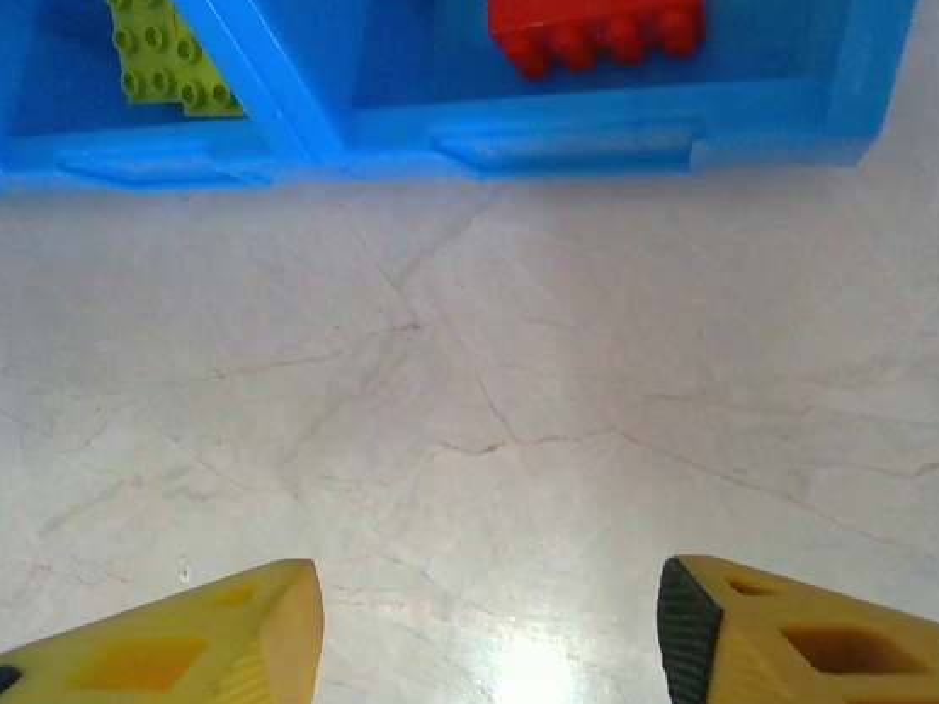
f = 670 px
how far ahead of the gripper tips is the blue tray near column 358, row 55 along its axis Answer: 144 millimetres along the approach axis.
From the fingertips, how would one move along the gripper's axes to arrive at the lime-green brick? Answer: Go 124 millimetres left, 55 millimetres up and 212 millimetres forward.
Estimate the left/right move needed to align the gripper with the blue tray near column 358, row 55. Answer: 38 millimetres left.
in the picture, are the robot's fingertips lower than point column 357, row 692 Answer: No.
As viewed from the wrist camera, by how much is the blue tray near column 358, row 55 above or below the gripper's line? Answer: Offset is 62 millimetres up.
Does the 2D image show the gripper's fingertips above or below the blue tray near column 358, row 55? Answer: The gripper's fingertips appear below the blue tray near column 358, row 55 in the 2D image.
